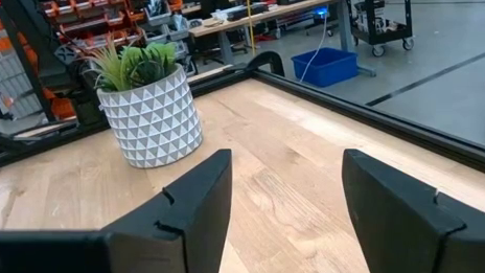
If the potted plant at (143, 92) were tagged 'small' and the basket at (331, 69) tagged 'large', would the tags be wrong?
No
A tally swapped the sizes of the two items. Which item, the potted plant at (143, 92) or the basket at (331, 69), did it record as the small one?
The basket
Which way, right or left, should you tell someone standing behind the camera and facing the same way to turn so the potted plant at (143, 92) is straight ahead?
Left
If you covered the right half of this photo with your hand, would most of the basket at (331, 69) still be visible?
No
